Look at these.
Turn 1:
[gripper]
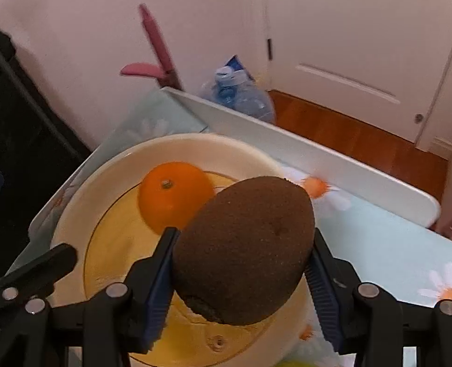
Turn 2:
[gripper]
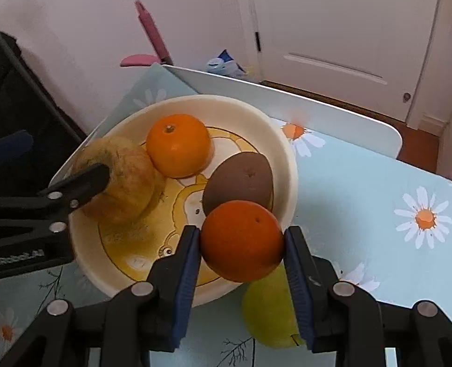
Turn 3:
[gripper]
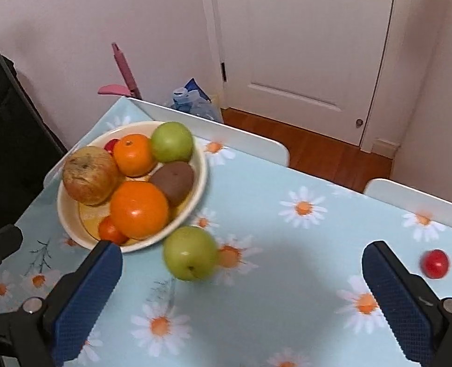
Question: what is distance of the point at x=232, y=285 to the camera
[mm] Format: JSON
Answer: {"result_mm": 276}

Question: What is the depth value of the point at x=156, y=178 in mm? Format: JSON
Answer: {"result_mm": 316}

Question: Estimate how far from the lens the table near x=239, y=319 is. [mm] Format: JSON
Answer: {"result_mm": 254}

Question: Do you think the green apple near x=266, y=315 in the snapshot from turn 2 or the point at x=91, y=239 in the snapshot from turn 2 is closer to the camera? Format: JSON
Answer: {"result": "green apple near x=266, y=315 in the snapshot from turn 2"}

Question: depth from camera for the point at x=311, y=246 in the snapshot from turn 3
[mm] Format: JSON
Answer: {"result_mm": 289}

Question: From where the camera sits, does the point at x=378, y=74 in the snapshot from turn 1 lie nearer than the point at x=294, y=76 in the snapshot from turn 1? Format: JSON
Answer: {"result": true}

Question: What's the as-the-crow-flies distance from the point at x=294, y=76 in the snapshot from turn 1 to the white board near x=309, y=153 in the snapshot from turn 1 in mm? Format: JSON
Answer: {"result_mm": 1162}

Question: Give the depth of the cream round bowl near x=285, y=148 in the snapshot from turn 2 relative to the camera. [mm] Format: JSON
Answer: {"result_mm": 216}

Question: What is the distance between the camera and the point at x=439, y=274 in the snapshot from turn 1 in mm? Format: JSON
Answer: {"result_mm": 164}

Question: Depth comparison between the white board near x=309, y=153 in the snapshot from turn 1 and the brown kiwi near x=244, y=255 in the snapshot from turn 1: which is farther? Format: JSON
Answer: {"result": "white board"}

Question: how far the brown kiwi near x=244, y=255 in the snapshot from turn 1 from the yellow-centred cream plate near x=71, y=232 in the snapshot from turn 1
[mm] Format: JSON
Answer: {"result_mm": 181}

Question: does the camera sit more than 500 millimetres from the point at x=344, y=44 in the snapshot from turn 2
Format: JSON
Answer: {"result": true}

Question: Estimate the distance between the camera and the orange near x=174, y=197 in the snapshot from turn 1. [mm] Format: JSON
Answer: {"result_mm": 187}

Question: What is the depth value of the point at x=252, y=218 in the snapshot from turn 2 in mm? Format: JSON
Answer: {"result_mm": 109}

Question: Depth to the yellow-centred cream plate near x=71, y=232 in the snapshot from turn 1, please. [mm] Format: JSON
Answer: {"result_mm": 209}

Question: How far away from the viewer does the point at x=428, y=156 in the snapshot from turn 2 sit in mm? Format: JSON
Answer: {"result_mm": 1015}

